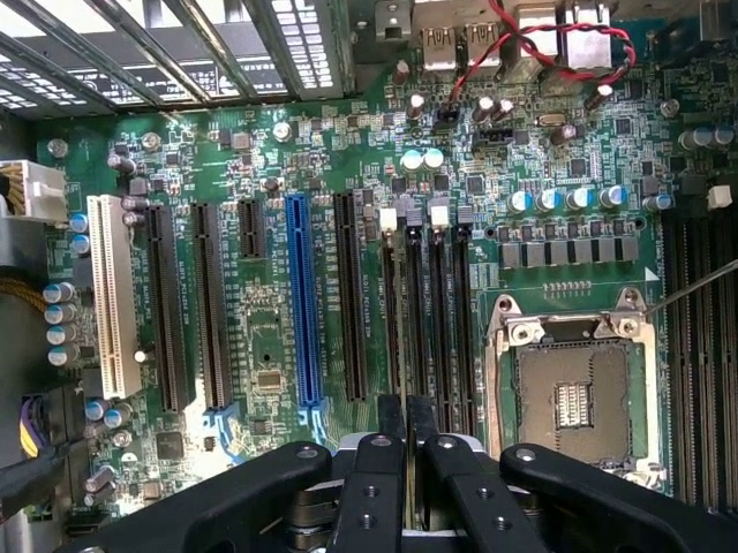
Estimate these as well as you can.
How far away from the viewer does the surface at (453,469) sit?
=> 9.8 centimeters
Judging from the image, how far is the surface at (467,81) from the CPU socket at pixel (573,393)? It may not be in the frame, in which case answer "n/a".
=> 14.7 centimeters
